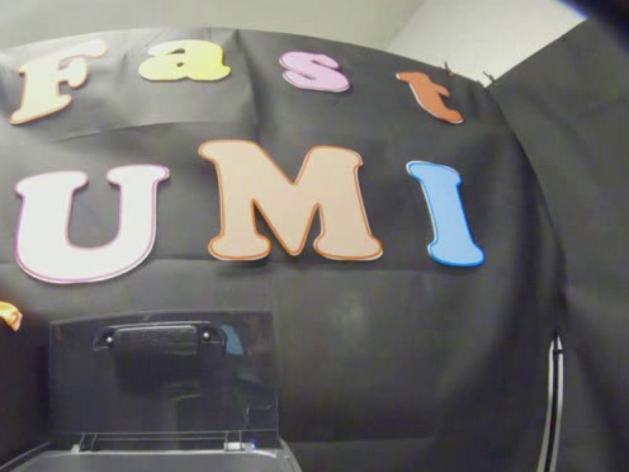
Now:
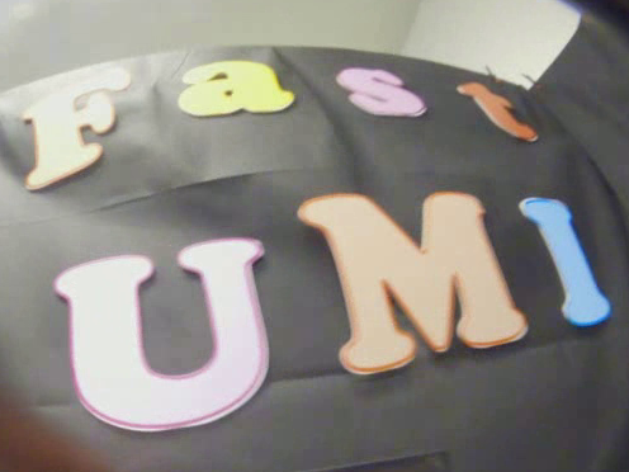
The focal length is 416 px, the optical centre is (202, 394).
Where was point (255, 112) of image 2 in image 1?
[195, 79]
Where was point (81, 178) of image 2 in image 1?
[52, 118]
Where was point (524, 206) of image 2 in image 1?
[410, 166]
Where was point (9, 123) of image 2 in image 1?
[6, 74]
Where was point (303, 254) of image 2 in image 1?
[200, 179]
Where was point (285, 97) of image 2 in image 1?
[224, 70]
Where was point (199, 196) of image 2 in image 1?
[133, 135]
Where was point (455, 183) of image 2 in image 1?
[346, 142]
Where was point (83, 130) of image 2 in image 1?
[60, 83]
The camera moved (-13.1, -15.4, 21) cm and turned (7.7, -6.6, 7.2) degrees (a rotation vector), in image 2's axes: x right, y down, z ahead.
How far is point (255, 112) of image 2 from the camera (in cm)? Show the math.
Same point in image 1: (195, 79)
Lens distortion: too large to triangulate
Estimated depth: about 64.0 cm
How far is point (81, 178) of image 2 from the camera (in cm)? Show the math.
Same point in image 1: (52, 118)
Lens distortion: too large to triangulate
Estimated depth: about 68.3 cm
